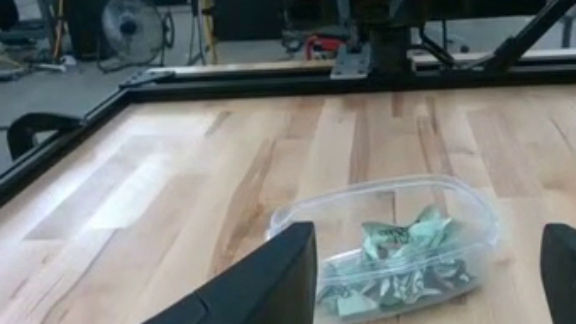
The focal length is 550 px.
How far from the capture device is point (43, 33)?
382.3 cm

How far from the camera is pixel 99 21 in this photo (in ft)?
11.838

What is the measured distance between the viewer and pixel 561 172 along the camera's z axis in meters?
0.468

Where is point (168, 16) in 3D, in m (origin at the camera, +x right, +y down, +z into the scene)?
(-0.716, -0.898, 3.522)

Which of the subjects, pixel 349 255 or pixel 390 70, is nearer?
pixel 349 255

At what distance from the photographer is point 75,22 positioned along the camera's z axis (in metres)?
3.587

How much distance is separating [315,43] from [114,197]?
1.202ft

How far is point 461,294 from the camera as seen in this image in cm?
35.1

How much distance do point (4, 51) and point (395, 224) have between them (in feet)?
12.885

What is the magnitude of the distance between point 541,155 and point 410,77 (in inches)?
9.03

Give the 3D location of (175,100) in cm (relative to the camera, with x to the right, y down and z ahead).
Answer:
(-14.3, -8.0, 75.1)

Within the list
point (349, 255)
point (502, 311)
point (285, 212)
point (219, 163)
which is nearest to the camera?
point (502, 311)

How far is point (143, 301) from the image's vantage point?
1.289ft

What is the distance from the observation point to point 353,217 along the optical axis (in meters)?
0.444

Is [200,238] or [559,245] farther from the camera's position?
[200,238]

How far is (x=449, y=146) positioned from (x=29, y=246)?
1.245 ft

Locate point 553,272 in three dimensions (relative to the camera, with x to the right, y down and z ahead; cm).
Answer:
(4.8, 2.0, 9.4)

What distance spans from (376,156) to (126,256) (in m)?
0.242

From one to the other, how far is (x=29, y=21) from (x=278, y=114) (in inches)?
147.98

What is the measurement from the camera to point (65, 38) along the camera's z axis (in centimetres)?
370.3

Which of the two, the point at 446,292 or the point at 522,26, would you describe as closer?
the point at 446,292

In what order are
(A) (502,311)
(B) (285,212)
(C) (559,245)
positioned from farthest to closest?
1. (B) (285,212)
2. (A) (502,311)
3. (C) (559,245)

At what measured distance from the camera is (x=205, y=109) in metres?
0.707
